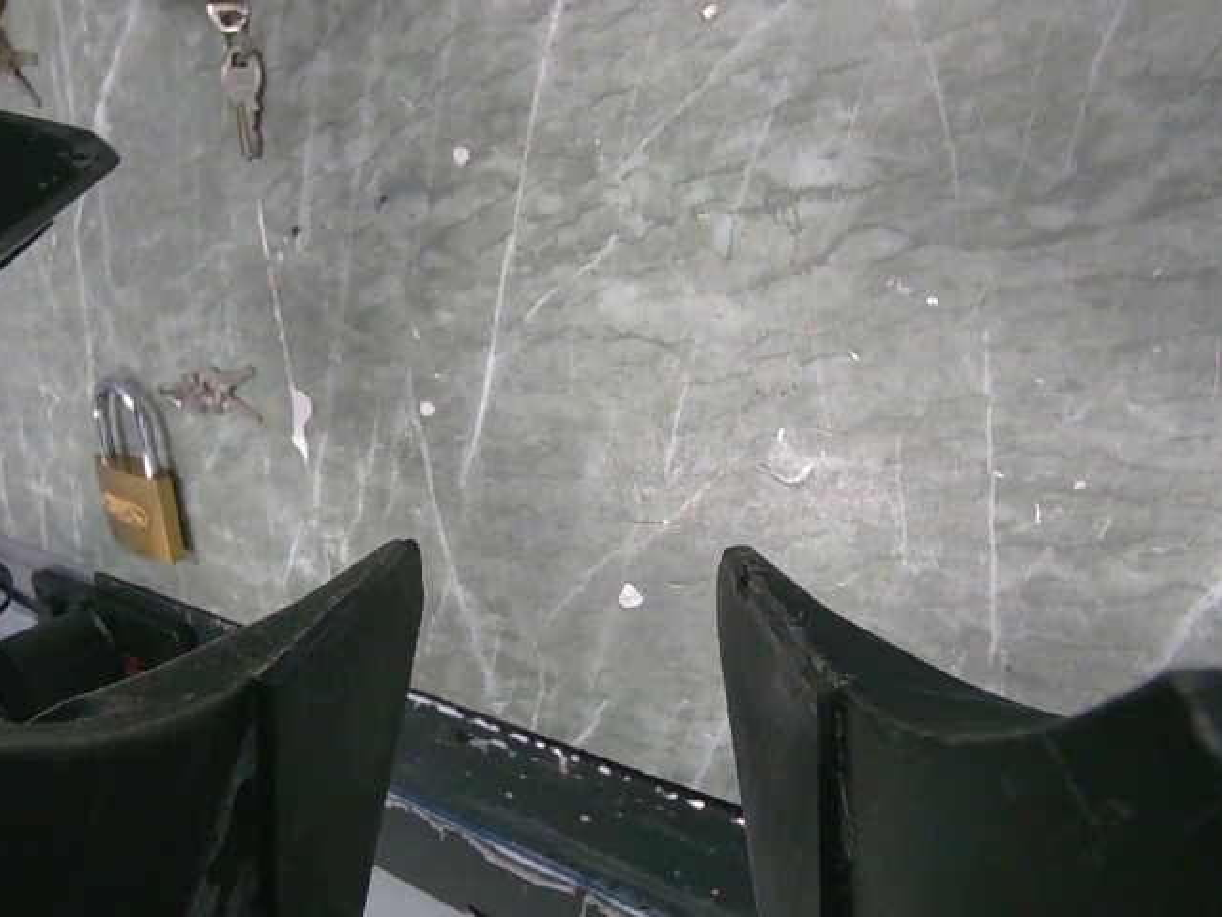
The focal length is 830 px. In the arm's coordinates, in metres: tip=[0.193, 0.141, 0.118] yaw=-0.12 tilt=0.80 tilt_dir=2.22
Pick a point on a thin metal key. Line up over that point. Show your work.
Thin metal key: pixel (241, 65)
Going straight down, the gripper lands at: (811, 419)
Error right in the image: about -0.242 m
Error up in the image: about 0.108 m
Image right, in the arm's axes = (cos(yaw), sin(yaw)) = (cos(-0.12), sin(-0.12)) = (0.993, -0.120)
Image up, in the arm's axes = (-sin(yaw), cos(yaw)) = (0.120, 0.993)
Move = error right * image right + error up * image up = -0.242 * (0.993, -0.120) + 0.108 * (0.120, 0.993) = (-0.227, 0.136) m
Goal = tip + move = (0.193, 0.141) + (-0.227, 0.136) = (-0.034, 0.277) m
Length of the move = sqrt((-0.227)^2 + 0.136^2) = 0.265 m
Lined up before the move (within 0.02 m)? 0.265 >= 0.02, so no
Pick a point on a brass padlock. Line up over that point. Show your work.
Brass padlock: pixel (134, 482)
Going straight down, the gripper lands at: (811, 419)
Error right in the image: about -0.369 m
Error up in the image: about -0.092 m
Image right, in the arm's axes = (cos(yaw), sin(yaw)) = (cos(-0.12), sin(-0.12)) = (0.993, -0.120)
Image up, in the arm's axes = (-sin(yaw), cos(yaw)) = (0.120, 0.993)
Move = error right * image right + error up * image up = -0.369 * (0.993, -0.120) + (-0.092) * (0.120, 0.993) = (-0.377, -0.047) m
Goal = tip + move = (0.193, 0.141) + (-0.377, -0.047) = (-0.184, 0.094) m
Length of the move = sqrt((-0.377)^2 + (-0.047)^2) = 0.380 m
Lined up before the move (within 0.02 m)? 0.380 >= 0.02, so no
